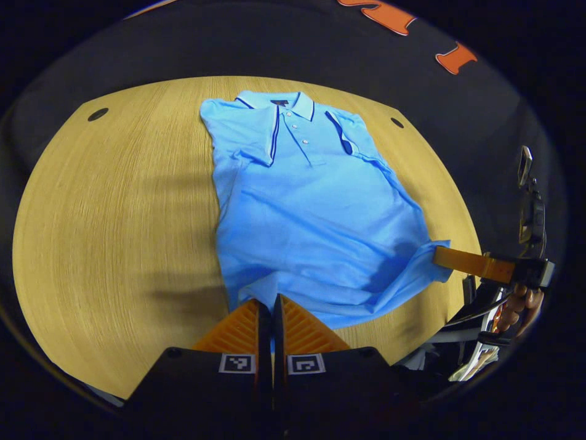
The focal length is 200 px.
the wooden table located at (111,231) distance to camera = 16 centimeters.
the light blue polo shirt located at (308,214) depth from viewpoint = 25 centimeters.
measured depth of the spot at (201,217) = 21 centimeters.
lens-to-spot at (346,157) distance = 33 centimeters.
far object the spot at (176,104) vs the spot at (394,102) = The spot at (394,102).
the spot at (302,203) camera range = 26 centimeters.
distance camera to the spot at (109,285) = 14 centimeters.
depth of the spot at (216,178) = 24 centimeters.
